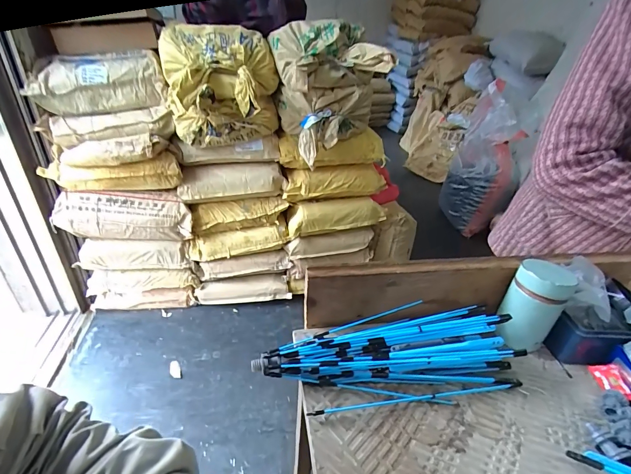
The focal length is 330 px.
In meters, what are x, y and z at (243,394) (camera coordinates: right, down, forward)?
(-0.250, 0.549, 1.158)

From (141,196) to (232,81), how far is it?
521 millimetres

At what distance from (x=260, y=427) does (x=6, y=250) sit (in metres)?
1.096

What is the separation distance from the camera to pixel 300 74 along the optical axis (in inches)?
43.38

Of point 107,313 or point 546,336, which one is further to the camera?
point 107,313

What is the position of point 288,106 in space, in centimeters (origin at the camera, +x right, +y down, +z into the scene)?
(-9.7, -46.6, 118.6)

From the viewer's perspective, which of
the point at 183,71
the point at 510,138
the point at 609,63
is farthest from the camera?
the point at 510,138

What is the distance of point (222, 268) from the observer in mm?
1420

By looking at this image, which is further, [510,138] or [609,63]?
[510,138]

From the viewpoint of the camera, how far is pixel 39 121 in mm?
1031

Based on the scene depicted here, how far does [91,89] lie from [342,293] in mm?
1085

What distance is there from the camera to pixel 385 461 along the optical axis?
0.325m

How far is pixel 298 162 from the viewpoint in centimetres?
128.5

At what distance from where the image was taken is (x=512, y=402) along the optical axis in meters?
0.389

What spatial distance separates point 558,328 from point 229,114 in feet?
3.383

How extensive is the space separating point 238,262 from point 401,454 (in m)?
1.173

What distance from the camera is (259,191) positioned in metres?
1.303

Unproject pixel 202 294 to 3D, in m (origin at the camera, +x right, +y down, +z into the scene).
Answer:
(-0.495, 0.253, 1.451)

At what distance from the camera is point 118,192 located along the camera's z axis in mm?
1172

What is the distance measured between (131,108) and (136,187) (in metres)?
0.262

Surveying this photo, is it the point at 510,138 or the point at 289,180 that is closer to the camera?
the point at 289,180

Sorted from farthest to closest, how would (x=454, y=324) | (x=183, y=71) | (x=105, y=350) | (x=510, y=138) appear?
(x=510, y=138) > (x=105, y=350) > (x=183, y=71) > (x=454, y=324)

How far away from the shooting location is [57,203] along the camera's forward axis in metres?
1.156
